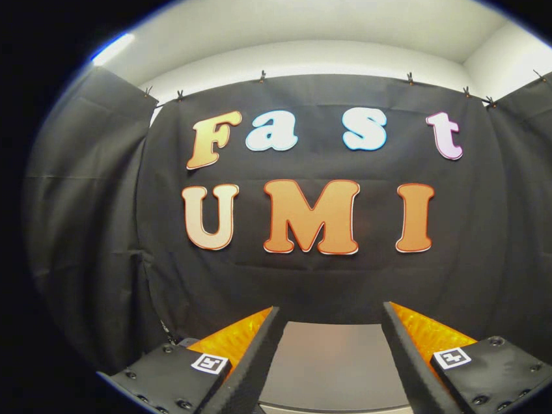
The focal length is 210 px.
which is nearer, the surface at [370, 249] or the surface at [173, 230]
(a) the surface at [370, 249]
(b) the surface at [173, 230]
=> a
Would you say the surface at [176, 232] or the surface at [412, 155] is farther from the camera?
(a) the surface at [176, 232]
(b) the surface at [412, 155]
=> a
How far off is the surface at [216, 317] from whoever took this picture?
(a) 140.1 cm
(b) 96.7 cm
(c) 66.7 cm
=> b
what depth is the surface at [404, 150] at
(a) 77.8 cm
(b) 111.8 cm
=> a
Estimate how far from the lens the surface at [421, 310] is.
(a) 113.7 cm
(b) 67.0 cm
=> b
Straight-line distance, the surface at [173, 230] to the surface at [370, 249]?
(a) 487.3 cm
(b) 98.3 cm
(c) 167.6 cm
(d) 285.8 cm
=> b
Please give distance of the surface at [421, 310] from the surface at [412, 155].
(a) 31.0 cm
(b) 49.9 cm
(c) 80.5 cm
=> c
